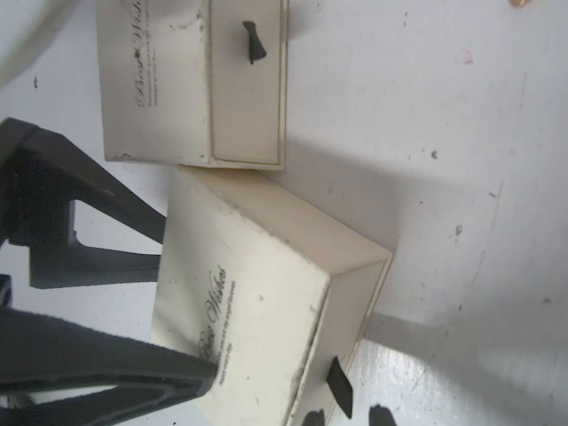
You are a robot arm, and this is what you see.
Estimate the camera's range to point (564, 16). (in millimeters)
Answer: I'd estimate 79 mm.
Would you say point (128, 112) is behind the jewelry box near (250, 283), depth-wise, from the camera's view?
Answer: yes
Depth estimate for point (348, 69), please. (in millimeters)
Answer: I'd say 116 mm.
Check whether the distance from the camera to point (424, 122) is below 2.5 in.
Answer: no
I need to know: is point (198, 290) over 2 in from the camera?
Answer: yes
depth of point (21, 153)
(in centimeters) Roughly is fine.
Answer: 13 cm, roughly.
